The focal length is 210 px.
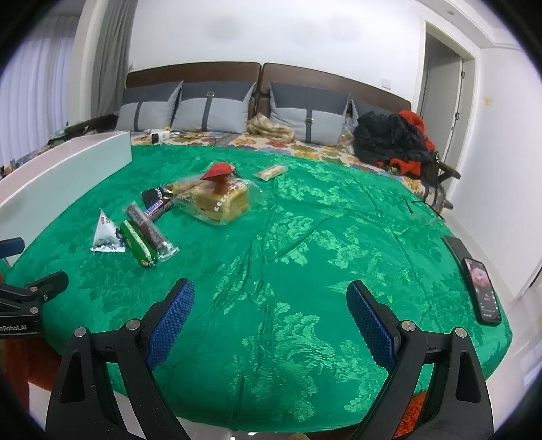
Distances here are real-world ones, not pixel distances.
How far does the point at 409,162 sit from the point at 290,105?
2.876 feet

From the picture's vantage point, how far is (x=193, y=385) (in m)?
0.129

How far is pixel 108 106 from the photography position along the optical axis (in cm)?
130.1

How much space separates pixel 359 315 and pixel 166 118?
5.614 ft

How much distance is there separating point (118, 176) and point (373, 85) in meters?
1.829

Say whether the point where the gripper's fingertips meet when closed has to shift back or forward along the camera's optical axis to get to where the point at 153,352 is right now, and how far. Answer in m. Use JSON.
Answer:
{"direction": "back", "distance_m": 0.071}

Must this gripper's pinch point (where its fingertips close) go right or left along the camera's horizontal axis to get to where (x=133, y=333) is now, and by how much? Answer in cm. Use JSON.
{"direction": "left", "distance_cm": 5.4}

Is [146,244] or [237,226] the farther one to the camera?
[237,226]

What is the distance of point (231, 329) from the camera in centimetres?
18.4

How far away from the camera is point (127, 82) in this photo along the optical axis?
1.267 metres

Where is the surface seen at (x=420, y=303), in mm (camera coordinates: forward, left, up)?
(224, -215, -113)

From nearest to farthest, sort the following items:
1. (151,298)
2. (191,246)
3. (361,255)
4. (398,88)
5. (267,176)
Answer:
(151,298), (191,246), (361,255), (267,176), (398,88)

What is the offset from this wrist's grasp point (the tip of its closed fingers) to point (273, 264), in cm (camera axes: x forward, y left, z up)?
(13.9, -0.6, -1.5)

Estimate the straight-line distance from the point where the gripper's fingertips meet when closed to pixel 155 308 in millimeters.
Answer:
72

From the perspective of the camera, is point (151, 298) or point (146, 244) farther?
point (146, 244)

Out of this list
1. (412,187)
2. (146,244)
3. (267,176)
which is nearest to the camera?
(146,244)

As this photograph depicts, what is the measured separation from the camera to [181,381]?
0.129 meters

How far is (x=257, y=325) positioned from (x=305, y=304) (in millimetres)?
60

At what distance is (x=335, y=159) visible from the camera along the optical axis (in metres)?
1.072

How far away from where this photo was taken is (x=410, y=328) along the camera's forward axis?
0.206 ft

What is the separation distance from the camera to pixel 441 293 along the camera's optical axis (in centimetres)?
24.0

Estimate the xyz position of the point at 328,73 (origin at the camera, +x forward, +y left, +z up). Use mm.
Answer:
(1257, -460, 1156)

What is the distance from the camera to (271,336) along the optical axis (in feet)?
0.601

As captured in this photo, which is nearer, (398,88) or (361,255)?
(361,255)

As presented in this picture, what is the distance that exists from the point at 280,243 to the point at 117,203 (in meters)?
0.328

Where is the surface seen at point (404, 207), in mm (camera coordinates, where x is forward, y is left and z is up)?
(492, -374, 46)

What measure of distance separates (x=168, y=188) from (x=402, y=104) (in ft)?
6.136
